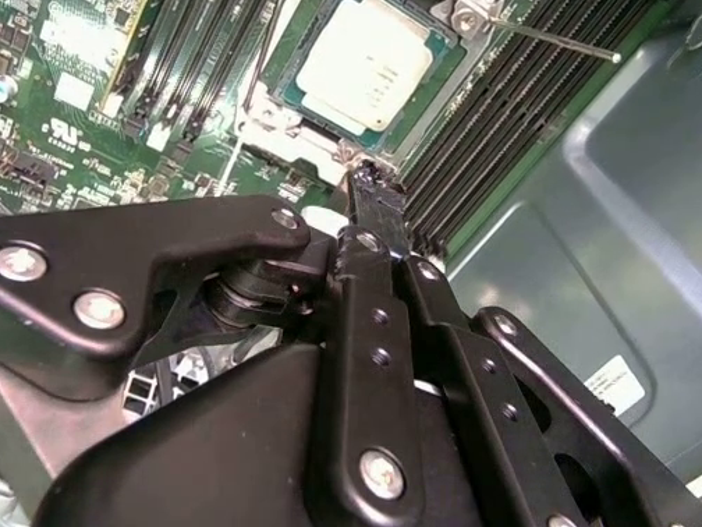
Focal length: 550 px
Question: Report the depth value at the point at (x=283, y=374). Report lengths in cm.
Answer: 8.1cm

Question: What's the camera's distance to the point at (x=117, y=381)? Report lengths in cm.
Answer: 7.0cm

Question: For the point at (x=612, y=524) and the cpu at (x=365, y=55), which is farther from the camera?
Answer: the cpu at (x=365, y=55)

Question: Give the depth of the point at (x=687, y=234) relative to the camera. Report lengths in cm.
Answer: 17.4cm

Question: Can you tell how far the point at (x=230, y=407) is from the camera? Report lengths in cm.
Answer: 7.1cm

